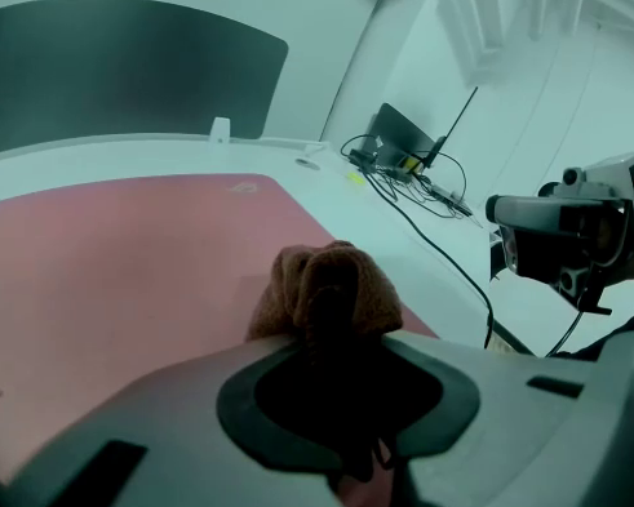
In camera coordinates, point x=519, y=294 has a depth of 1.060 m.
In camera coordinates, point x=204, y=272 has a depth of 0.149 m.
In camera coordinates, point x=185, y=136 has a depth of 0.326 m.
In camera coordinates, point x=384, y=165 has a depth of 0.863 m.
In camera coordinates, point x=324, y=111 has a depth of 0.742 m.
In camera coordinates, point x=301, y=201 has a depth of 0.294 m.
